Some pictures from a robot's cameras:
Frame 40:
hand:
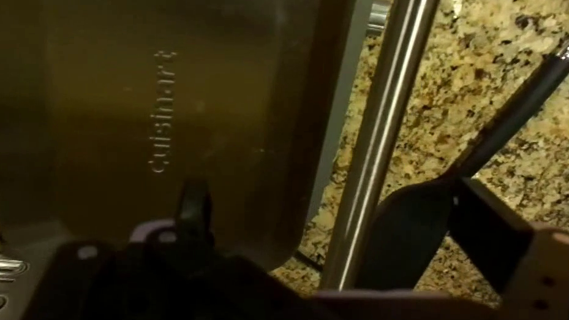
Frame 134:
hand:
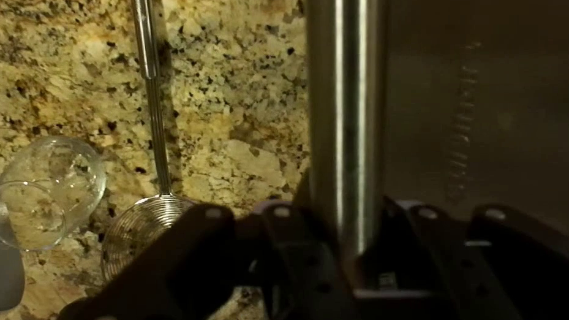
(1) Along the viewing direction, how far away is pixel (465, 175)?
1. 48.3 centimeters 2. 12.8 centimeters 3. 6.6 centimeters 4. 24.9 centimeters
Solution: 1
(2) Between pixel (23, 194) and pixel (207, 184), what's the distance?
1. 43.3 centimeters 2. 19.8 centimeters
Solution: 2
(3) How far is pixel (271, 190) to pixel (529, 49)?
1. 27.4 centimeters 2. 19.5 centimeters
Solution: 1
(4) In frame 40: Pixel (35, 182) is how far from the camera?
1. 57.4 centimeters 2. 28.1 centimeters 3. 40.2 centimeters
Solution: 2
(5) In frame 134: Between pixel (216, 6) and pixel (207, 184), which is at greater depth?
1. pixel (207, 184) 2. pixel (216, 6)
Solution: 1
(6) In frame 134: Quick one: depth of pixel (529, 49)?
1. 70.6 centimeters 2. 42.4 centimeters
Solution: 2
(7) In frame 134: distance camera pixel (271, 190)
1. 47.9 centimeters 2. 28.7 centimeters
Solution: 1
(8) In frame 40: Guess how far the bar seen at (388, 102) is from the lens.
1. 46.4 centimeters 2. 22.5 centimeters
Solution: 2
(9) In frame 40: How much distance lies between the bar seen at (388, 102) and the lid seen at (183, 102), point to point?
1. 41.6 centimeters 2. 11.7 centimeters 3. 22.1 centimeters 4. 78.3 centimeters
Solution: 2
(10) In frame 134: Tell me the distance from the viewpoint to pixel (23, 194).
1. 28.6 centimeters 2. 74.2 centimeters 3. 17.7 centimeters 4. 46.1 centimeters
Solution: 4
